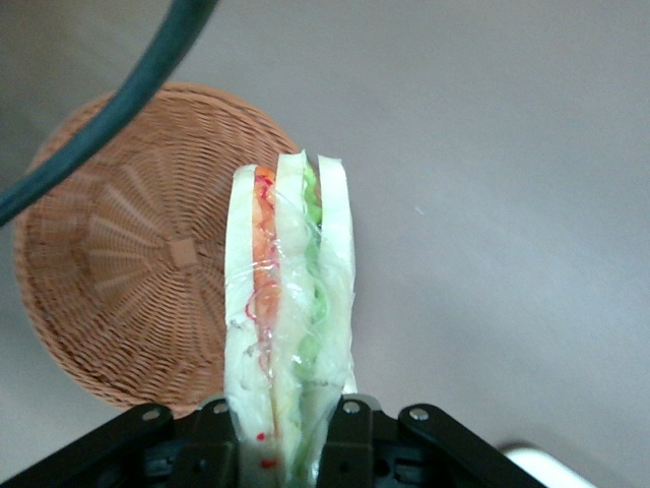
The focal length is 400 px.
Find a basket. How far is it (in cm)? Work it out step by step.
Location: (133, 264)
Opposite edges: (90, 391), (189, 84)
Span in pixels = sqrt((189 - 90)^2 + (391 - 84)^2) = 323 px
Actual span: about 28.6 cm
Depth = focal length * actual span / span in pixels = 400 * 28.6 / 323 = 35.4 cm
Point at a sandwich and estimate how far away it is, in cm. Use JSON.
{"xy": [289, 316], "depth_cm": 12.2}
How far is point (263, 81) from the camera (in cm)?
37.3
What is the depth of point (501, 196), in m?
0.354
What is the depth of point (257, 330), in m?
0.120
